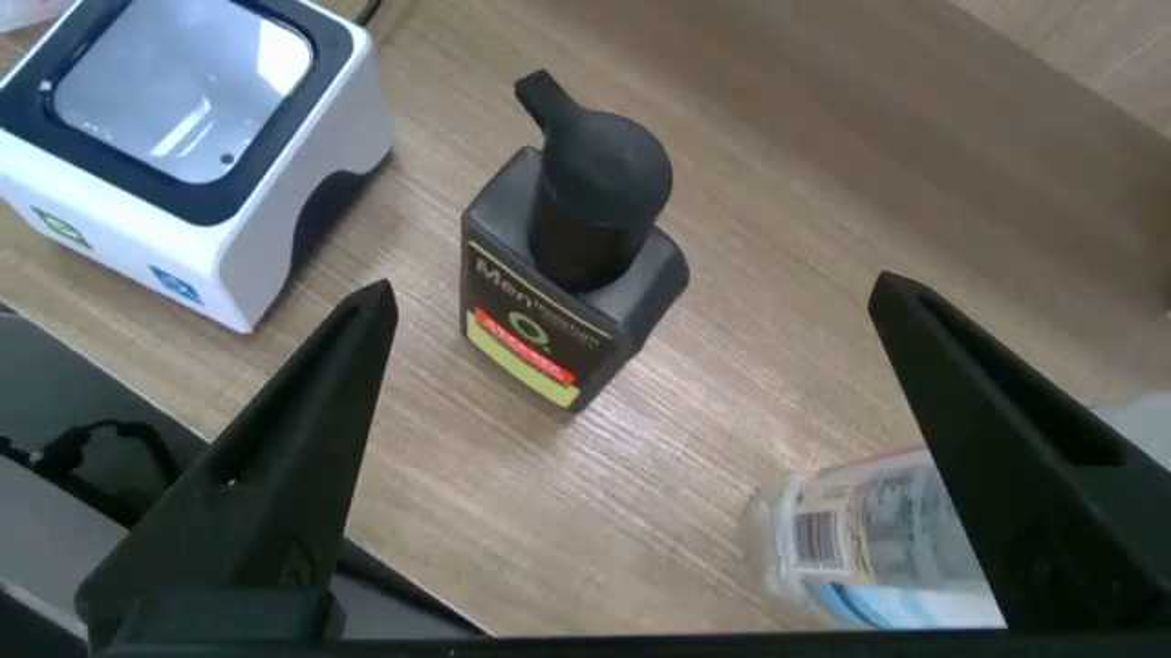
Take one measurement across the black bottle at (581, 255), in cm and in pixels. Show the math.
Physical size ~ 6.2 cm
Opposite edges: (477, 196), (668, 304)
Size in pixels = sqrt((668 - 477)**2 + (304 - 196)**2) = 219 px
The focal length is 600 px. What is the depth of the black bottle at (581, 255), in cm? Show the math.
Depth = focal length * physical size / size in pixels = 600 * 6.2 / 219 = 17.0 cm
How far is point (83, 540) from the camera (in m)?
0.637
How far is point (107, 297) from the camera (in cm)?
23.4
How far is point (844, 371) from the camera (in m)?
0.294
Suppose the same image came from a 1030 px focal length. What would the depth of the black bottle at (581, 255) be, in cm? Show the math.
Depth = focal length * physical size / size in pixels = 1030 * 6.2 / 219 = 29.2 cm
